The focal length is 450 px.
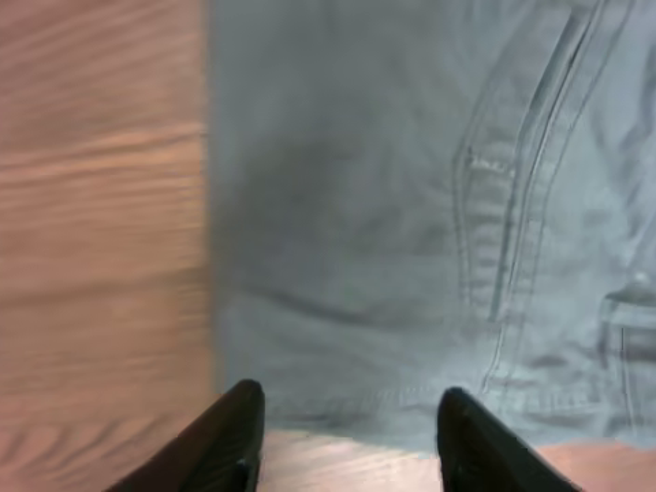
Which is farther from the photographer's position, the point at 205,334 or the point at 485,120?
the point at 205,334

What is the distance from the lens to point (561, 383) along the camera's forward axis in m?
0.25

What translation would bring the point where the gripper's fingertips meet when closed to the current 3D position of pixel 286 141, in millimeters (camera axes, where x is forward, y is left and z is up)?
(122, 25, 85)

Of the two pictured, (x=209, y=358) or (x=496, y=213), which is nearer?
(x=496, y=213)

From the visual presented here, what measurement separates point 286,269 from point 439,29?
13.8 cm

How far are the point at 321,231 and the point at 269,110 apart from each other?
65 millimetres

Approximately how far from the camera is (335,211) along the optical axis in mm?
227

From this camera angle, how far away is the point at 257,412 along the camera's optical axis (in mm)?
93

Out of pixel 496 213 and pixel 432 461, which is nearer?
pixel 496 213

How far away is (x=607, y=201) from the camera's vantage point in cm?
21.6

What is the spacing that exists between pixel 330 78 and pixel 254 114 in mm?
39

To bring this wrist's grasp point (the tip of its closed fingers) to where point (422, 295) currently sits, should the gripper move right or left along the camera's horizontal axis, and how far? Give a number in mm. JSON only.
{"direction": "right", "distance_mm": 47}

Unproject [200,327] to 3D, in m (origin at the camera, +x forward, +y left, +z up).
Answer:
(0.254, 0.071, -0.046)

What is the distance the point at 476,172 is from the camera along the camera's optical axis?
216 millimetres

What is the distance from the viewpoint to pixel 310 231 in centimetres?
23.1

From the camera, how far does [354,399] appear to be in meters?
0.27

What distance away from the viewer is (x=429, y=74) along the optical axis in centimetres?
20.2

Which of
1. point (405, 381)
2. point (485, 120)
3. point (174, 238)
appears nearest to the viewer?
point (485, 120)

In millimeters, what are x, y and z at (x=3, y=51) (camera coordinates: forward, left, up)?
(211, 149, 89)

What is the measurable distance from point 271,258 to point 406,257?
0.07m

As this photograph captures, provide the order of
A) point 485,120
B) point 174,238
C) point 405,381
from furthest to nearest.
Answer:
point 405,381 → point 174,238 → point 485,120

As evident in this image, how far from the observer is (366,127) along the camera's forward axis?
212 millimetres

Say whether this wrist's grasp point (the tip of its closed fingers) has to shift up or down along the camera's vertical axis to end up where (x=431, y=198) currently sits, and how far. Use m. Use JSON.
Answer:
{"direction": "up", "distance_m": 0.058}

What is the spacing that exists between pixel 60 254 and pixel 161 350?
7.5cm

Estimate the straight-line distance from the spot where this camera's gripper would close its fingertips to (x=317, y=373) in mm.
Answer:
170

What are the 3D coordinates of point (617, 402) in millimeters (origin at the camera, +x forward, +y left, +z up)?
(255, -174, -94)

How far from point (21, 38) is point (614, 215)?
29.7cm
